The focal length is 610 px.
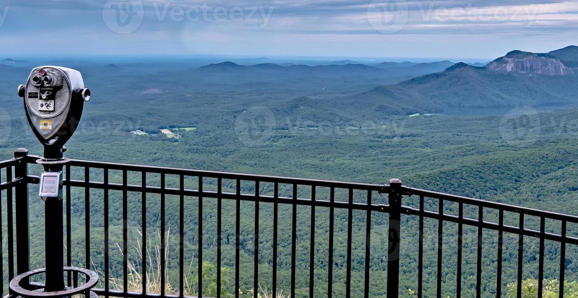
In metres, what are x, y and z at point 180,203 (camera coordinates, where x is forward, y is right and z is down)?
(4.74, -0.85, 0.43)

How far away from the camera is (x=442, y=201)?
14.5 feet

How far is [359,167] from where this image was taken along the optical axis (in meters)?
60.7

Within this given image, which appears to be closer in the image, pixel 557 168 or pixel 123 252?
pixel 123 252

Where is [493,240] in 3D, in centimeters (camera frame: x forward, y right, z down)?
(3151, 1042, 465)

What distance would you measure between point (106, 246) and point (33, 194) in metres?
22.3

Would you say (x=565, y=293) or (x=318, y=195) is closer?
(x=318, y=195)

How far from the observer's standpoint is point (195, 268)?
11.7m

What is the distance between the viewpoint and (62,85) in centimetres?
388

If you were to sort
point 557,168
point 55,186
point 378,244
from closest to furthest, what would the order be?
point 55,186 → point 378,244 → point 557,168

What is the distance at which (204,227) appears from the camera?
114ft

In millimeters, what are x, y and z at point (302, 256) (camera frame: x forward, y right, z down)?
(28059, 625, 4953)

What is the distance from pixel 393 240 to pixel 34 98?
8.74 ft

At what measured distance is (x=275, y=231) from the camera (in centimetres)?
446

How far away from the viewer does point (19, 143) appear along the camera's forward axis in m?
62.2

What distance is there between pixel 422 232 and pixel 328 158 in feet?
204

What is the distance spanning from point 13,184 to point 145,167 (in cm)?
105

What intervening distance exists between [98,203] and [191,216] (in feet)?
43.2

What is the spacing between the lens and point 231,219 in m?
35.1

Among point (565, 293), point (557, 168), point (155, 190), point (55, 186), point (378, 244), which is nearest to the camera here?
point (55, 186)

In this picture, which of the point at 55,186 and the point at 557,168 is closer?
the point at 55,186

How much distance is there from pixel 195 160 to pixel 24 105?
190 feet

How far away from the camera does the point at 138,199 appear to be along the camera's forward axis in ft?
118
